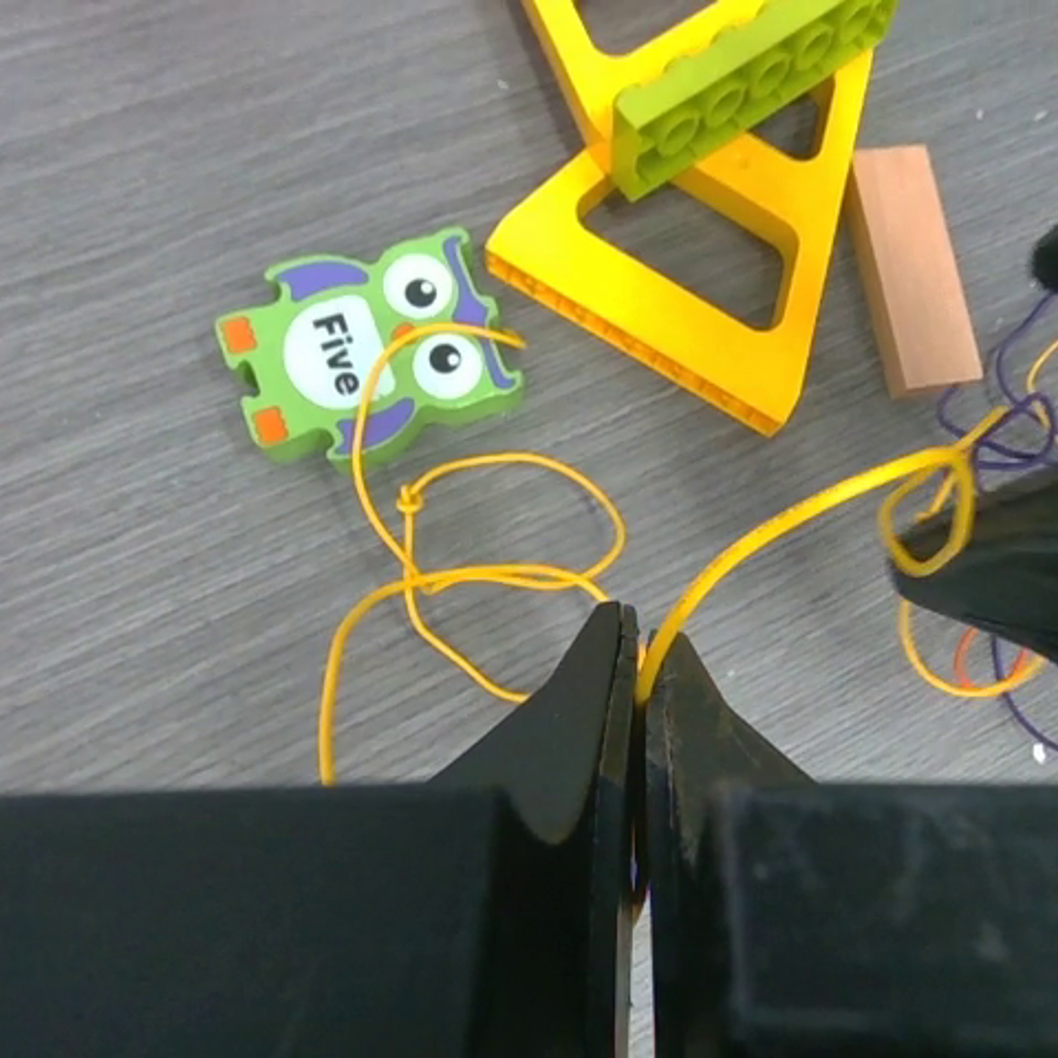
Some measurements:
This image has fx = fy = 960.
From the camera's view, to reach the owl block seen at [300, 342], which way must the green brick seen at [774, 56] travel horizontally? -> Left
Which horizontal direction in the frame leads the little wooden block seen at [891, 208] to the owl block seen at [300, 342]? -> Left
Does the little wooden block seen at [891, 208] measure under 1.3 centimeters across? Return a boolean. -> False
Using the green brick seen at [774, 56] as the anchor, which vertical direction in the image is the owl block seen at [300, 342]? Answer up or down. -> Down
